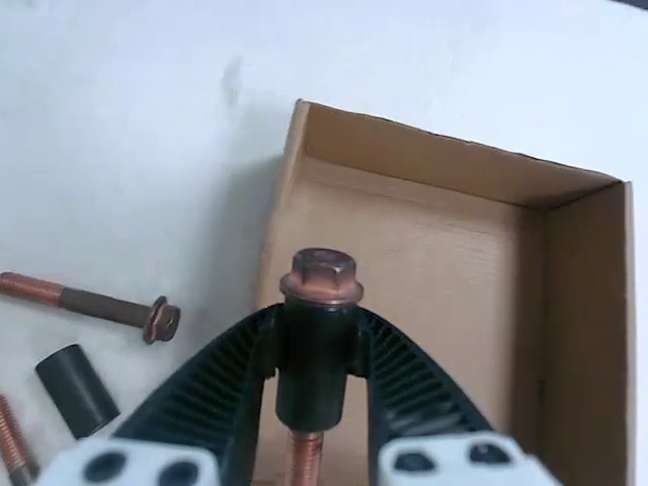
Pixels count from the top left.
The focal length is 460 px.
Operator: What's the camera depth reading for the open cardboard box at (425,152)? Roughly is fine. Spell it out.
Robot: two hundred millimetres
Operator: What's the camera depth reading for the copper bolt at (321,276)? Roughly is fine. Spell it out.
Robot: one hundred thirteen millimetres
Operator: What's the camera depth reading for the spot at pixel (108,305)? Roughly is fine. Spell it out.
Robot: one hundred eighty-seven millimetres
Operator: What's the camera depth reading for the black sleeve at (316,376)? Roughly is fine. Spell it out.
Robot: one hundred nineteen millimetres
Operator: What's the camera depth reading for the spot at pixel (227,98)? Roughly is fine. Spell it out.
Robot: two hundred twenty-eight millimetres
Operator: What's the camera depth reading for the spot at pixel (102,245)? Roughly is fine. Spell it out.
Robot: two hundred two millimetres
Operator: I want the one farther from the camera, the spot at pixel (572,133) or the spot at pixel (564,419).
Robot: the spot at pixel (572,133)
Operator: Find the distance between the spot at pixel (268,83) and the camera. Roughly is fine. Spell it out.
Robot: two hundred thirty-three millimetres
